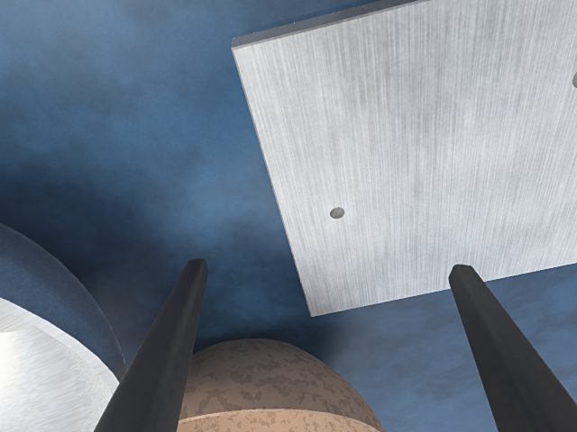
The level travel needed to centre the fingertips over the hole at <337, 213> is 0.3 in.
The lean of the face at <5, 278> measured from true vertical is 11 deg.
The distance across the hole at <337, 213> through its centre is 0.2 in.
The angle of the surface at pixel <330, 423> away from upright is 36 deg.
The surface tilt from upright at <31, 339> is 48 deg.
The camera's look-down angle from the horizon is 50 deg.
